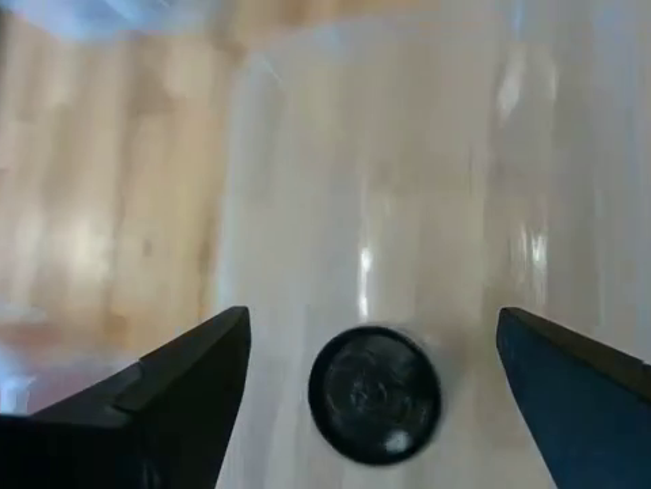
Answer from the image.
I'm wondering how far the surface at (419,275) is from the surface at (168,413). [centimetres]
27.6
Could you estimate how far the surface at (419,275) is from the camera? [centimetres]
32.5
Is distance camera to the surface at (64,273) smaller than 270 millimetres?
no
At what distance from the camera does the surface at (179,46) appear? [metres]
0.435
